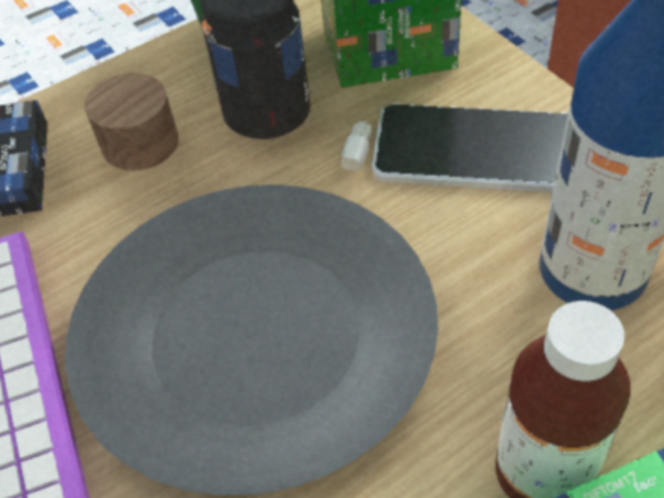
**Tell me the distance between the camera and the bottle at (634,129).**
0.390 m

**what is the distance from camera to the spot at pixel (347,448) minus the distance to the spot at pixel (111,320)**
-0.066 m

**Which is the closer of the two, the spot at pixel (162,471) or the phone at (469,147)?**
the spot at pixel (162,471)

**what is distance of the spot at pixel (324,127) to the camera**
0.610 m

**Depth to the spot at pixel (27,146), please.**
0.585 m

